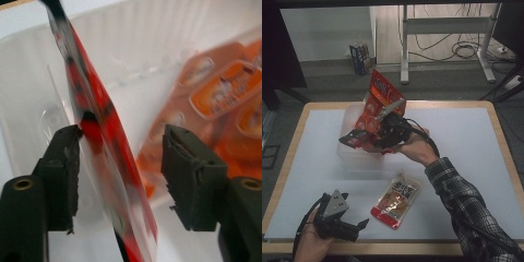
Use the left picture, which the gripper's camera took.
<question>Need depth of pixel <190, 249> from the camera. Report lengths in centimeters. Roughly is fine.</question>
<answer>20 centimeters</answer>
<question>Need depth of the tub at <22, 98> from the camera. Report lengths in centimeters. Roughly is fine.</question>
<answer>20 centimeters</answer>
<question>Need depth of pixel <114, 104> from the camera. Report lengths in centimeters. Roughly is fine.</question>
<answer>25 centimeters</answer>
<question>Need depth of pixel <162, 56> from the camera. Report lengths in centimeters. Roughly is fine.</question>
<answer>27 centimeters</answer>
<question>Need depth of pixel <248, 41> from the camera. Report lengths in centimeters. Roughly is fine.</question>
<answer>21 centimeters</answer>
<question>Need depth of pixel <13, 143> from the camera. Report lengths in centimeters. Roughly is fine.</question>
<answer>22 centimeters</answer>
